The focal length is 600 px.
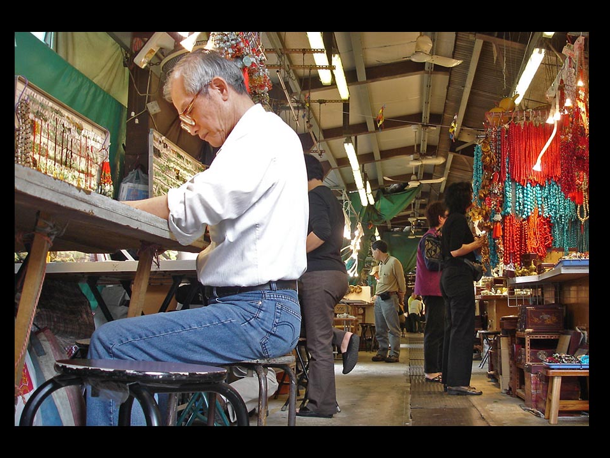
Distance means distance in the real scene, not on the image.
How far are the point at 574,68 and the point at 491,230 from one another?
2203 mm

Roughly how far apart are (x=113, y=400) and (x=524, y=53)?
6.28 metres

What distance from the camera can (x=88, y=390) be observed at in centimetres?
143

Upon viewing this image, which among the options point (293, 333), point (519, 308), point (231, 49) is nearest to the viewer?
point (293, 333)

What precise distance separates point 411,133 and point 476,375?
675 cm

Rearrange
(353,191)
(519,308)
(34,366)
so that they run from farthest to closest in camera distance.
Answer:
(353,191)
(519,308)
(34,366)

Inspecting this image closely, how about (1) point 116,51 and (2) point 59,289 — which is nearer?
(2) point 59,289

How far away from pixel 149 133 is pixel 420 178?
12.1 metres

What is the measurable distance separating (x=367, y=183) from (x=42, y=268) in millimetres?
13550

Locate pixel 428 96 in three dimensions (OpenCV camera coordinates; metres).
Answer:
(2.03, -2.18, 9.89)

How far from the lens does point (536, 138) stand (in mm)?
5550

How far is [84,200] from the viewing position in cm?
147

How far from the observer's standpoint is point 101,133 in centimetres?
231

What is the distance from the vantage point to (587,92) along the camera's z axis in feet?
13.3

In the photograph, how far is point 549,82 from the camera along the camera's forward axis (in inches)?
268

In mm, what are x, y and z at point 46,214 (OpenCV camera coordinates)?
(-660, -36, 1537)

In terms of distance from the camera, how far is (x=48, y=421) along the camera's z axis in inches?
75.8

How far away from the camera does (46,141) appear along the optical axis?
192cm

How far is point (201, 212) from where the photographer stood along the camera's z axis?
64.8 inches

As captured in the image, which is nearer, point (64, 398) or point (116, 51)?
point (64, 398)

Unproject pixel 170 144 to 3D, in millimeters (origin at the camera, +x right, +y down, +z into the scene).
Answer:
(-1325, -827, 5903)

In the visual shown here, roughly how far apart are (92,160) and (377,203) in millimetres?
13136

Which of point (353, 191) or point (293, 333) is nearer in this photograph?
point (293, 333)
